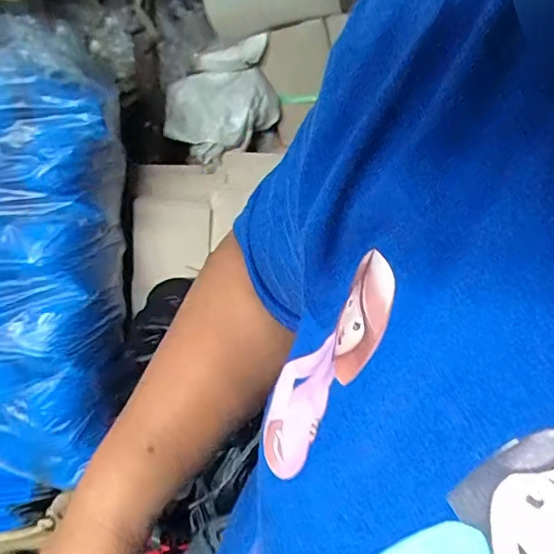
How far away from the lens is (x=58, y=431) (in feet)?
2.039

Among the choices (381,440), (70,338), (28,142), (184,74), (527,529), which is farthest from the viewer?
(184,74)

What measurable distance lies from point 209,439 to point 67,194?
36.2 cm

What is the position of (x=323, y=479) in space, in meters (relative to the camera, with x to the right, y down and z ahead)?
(0.016, 0.067, 0.173)

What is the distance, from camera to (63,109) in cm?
53.3

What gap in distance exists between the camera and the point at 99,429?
0.647 m

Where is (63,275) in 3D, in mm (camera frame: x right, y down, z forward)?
(-240, -2, 587)

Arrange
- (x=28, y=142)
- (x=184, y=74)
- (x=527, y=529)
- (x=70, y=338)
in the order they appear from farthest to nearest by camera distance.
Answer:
1. (x=184, y=74)
2. (x=70, y=338)
3. (x=28, y=142)
4. (x=527, y=529)

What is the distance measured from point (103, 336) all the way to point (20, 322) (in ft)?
0.306

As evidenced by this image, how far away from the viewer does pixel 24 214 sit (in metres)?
0.561

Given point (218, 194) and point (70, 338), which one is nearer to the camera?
point (70, 338)

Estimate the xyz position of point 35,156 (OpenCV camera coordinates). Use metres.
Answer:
(-0.251, -0.126, 0.542)

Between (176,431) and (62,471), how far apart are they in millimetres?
416

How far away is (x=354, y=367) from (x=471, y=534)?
58mm

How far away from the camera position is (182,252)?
73.7 cm

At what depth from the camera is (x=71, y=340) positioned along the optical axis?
0.607 meters

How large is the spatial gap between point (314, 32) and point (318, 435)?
25.12 inches

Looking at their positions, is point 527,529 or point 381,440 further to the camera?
point 381,440

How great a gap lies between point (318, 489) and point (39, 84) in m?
0.501

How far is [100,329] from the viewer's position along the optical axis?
63.3 cm

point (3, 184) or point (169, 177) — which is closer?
point (3, 184)

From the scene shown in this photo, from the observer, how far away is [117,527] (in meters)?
0.279

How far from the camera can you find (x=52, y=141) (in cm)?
54.3
